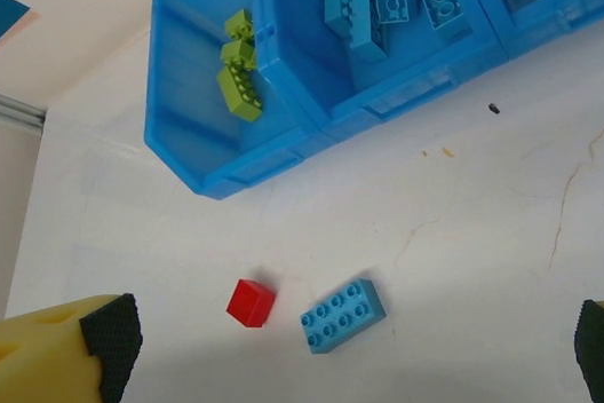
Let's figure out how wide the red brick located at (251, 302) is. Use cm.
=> ~4 cm.
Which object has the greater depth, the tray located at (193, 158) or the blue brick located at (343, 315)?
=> The tray.
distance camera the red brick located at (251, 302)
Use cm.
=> ~39 cm.
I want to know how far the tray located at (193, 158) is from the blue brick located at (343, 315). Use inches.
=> ~8 in.
